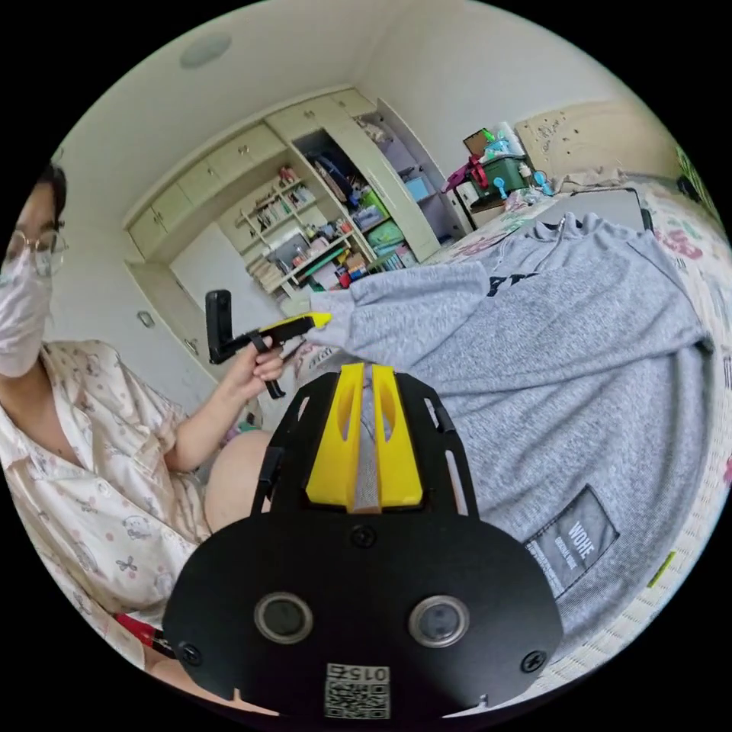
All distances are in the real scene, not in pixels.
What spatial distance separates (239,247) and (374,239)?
2.62m

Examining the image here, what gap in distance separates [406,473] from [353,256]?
430.6 centimetres

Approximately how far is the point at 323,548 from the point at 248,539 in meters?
0.02

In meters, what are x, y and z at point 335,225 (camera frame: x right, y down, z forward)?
(-0.557, -2.751, 3.531)

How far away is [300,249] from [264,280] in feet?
2.86

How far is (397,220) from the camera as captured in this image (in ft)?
11.07

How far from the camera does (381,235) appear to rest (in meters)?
3.59

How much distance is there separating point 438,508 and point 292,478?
0.05 m

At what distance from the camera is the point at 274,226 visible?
134.43 inches

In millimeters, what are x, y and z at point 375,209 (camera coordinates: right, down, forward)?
(186, -2983, 3346)

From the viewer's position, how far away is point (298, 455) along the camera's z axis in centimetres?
7.3

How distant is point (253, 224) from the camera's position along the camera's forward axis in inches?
129.27

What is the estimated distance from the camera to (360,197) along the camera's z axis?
324.5cm

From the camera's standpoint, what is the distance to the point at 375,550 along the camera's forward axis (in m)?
0.04

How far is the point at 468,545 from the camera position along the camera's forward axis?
0.04 meters

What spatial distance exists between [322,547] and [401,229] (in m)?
4.38

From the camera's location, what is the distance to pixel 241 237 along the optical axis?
3318 millimetres

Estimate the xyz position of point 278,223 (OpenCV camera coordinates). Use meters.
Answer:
(-1.655, -2.812, 3.383)
